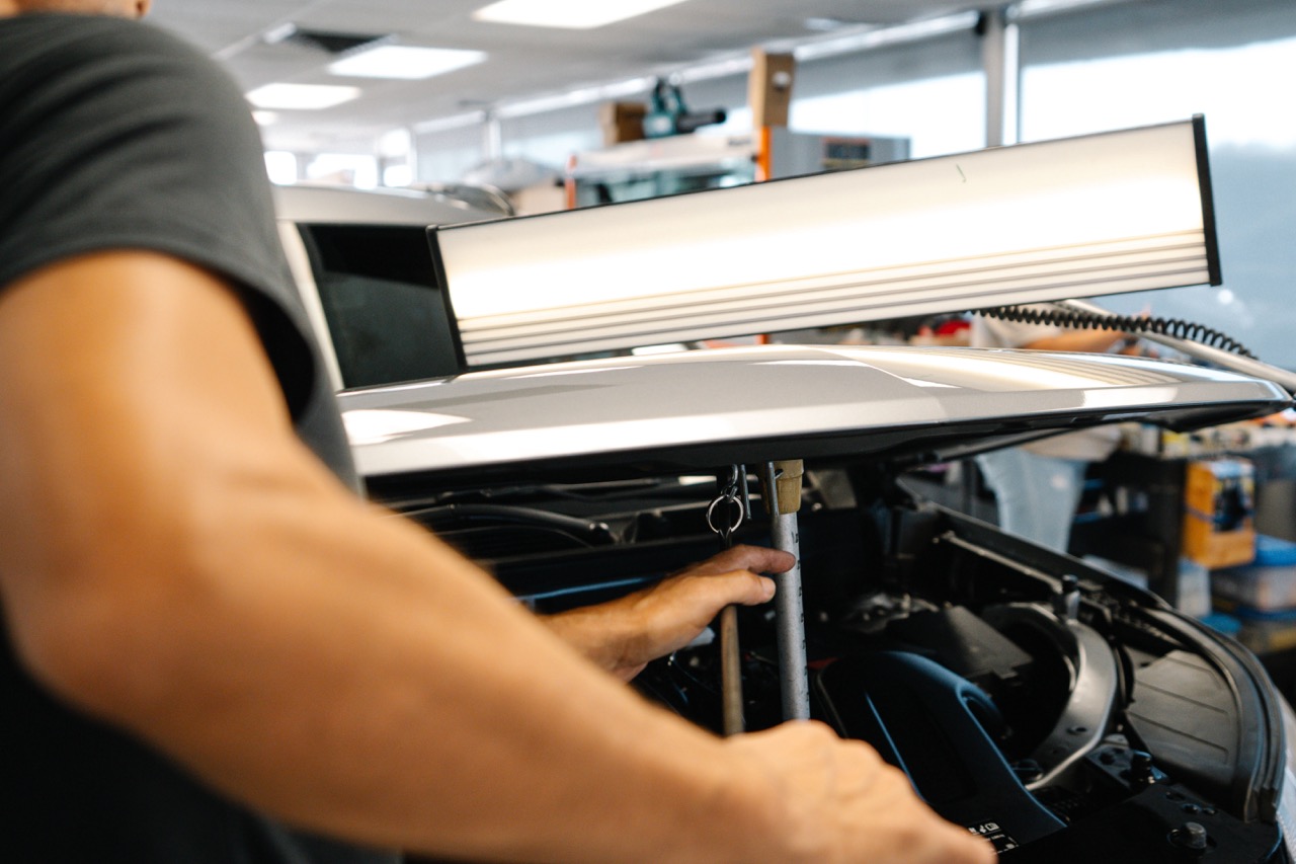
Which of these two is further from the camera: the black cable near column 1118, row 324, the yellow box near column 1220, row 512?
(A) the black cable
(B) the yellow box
(B) the yellow box

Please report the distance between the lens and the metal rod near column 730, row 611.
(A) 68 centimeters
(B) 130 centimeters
(B) 130 centimeters

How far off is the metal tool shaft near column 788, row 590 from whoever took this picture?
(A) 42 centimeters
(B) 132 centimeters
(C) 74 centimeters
(B) 132 centimeters

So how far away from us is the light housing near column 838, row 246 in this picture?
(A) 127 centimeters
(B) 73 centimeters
(A) 127 centimeters

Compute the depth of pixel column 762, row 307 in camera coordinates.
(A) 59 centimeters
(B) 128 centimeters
(B) 128 centimeters

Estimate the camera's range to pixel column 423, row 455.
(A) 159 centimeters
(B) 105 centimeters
(B) 105 centimeters

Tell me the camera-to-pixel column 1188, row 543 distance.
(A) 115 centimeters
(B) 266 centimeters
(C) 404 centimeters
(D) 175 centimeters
(C) 404 centimeters

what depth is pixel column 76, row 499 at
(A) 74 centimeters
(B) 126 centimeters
(A) 74 centimeters

